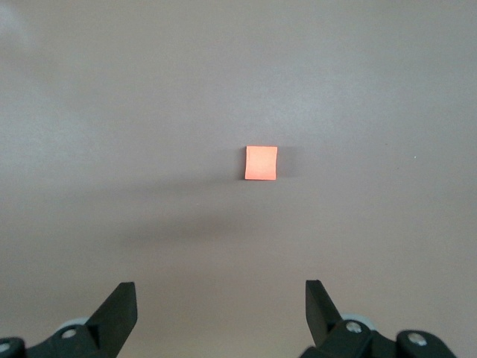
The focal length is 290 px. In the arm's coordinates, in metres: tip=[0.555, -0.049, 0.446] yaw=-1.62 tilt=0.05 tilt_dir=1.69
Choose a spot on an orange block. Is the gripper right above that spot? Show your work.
Orange block: at (261, 168)
Where the gripper would land: (244, 181)
Offset right in the picture ≈ 0.033 m
Offset up in the picture ≈ 0.033 m
Picture right, in the arm's axes = (cos(yaw), sin(yaw)) = (cos(-1.62), sin(-1.62)) = (-0.049, -0.999)
Picture up, in the arm's axes = (-sin(yaw), cos(yaw)) = (0.999, -0.049)
Move = offset right × picture right + offset up × picture up = 0.033 × (-0.049, -0.999) + 0.033 × (0.999, -0.049) = (0.031, -0.035) m
New position = tip + move = (0.555, -0.049) + (0.031, -0.035) = (0.586, -0.084) m
Length of the move = √(0.031² + (-0.035)²) = 0.047 m
Lined up (within 0.02 m)? 0.047 ≥ 0.02, so no
